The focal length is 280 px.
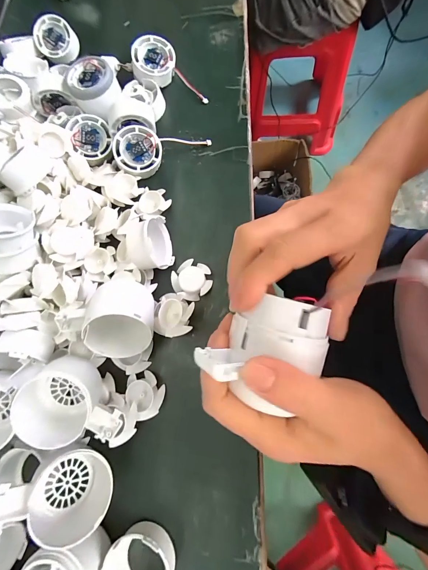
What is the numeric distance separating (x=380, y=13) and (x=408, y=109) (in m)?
0.652

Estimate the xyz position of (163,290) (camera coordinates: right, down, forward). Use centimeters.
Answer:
(-5.6, 0.2, 29.6)

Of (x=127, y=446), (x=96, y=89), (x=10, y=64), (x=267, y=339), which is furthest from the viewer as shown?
(x=10, y=64)

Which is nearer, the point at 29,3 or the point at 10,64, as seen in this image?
the point at 10,64

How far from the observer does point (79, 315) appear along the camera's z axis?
24.7 cm

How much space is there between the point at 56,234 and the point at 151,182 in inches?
4.77

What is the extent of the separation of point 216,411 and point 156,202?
237mm

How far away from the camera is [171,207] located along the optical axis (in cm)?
31.5

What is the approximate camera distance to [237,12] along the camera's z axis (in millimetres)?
358

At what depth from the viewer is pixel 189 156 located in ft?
1.066

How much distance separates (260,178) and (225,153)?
0.721 metres

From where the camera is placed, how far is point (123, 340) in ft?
0.843

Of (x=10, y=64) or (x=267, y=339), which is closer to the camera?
(x=267, y=339)

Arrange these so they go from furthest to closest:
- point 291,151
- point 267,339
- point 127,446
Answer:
point 291,151 > point 127,446 > point 267,339

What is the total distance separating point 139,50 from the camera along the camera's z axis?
12.48 inches

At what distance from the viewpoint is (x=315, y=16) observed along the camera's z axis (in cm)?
61.4

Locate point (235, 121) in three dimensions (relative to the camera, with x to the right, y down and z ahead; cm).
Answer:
(2.5, -20.8, 32.8)

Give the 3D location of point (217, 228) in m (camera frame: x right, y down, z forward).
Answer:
(0.002, -0.069, 0.315)

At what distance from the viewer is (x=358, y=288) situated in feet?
0.596

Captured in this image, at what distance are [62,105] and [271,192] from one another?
0.694 m

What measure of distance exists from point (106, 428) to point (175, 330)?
104 mm

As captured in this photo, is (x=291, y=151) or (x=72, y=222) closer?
(x=72, y=222)

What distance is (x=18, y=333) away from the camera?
0.834 ft
